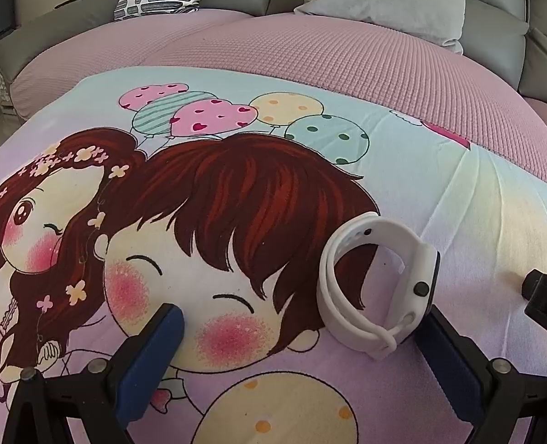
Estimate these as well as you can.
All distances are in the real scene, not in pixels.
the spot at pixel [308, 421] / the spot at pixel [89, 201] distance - 15.8 centimetres
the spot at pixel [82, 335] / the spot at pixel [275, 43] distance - 41.0 centimetres
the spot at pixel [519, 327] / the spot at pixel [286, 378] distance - 12.6 centimetres
